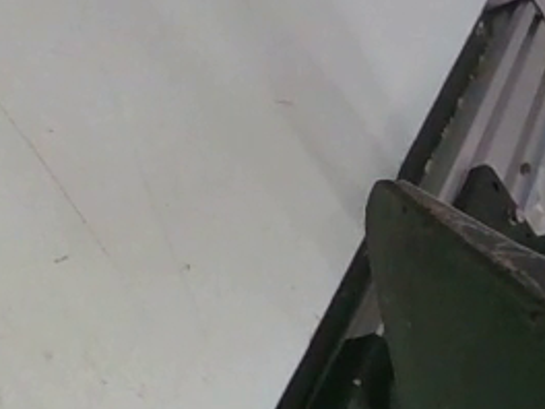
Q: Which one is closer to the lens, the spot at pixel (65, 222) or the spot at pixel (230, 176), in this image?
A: the spot at pixel (65, 222)
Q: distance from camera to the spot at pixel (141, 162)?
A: ~36.8 cm
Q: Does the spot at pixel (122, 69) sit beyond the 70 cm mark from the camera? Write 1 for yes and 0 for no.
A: 0
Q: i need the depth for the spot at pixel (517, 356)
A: ~10.2 cm
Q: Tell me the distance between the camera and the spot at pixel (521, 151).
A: ~62.8 cm
